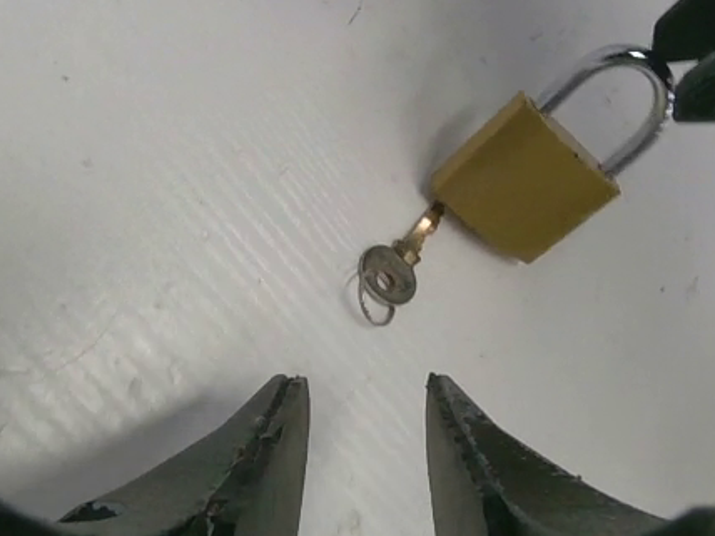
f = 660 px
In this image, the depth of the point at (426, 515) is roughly 7 inches.
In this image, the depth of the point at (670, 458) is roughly 10 inches.
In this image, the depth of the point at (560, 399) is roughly 9 inches.
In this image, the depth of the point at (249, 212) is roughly 7 inches.
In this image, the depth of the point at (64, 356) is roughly 6 inches.
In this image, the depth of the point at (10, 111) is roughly 6 inches.
